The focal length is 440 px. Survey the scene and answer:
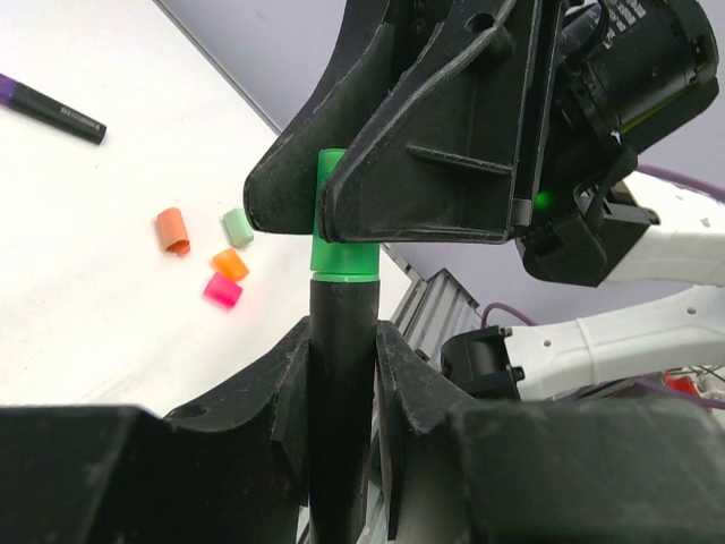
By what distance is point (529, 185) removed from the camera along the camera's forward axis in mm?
156

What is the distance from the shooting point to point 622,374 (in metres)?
0.384

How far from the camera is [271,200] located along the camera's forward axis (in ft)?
0.346

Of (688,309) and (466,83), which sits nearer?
(466,83)

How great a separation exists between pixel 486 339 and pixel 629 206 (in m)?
0.201

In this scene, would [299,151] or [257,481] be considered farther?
[299,151]

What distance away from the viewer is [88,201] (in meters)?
0.386

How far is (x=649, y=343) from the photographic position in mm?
367

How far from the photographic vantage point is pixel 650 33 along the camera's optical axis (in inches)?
7.23

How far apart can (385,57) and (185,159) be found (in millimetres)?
416

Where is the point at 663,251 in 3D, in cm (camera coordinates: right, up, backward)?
(18.6, 1.7, -27.4)

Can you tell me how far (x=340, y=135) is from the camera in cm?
12.3

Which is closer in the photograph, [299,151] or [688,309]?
[299,151]

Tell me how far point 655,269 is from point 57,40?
0.594m

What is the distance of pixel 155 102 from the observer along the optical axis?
51.1 cm

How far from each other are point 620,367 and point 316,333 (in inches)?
14.08

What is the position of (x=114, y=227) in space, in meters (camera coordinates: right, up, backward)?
(-0.222, 0.045, -0.390)
